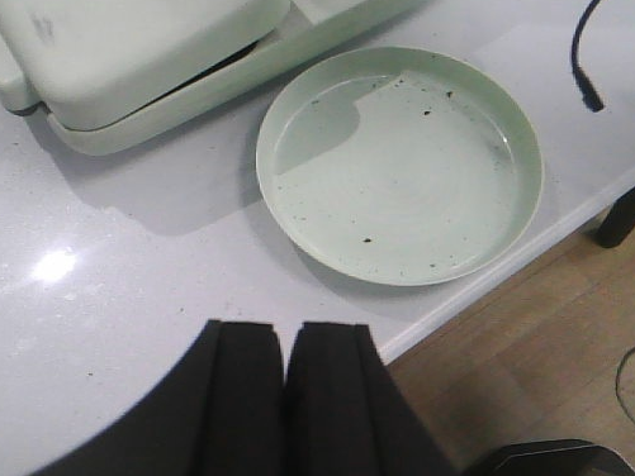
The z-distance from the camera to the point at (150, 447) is 0.076 m.
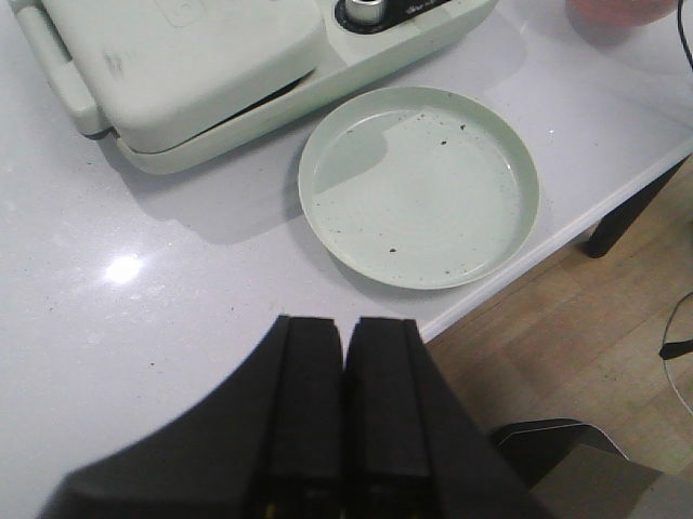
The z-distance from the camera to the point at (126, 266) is 0.391 m.
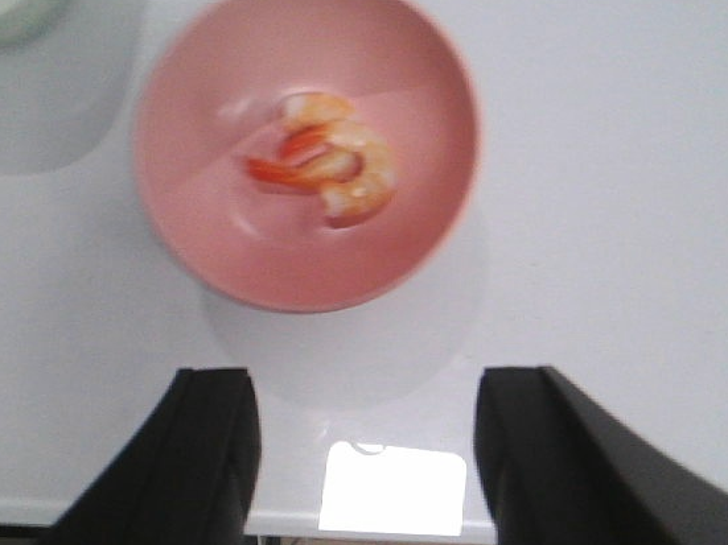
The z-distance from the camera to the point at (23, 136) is 0.304 m.
